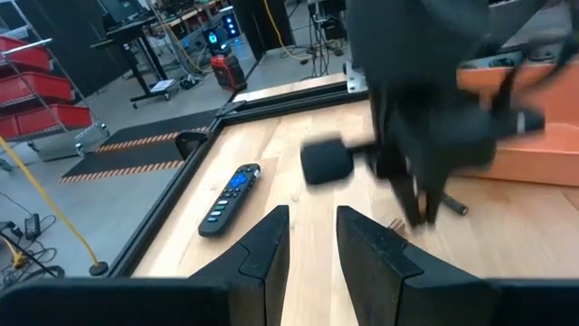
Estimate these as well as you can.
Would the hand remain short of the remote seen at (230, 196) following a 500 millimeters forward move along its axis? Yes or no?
no

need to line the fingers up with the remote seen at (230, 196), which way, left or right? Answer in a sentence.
To bring the tool in line with the remote seen at (230, 196), nudge it left.

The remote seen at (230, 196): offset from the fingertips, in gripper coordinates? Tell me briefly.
You'd move 96 millimeters left, 123 millimeters down and 269 millimeters forward.

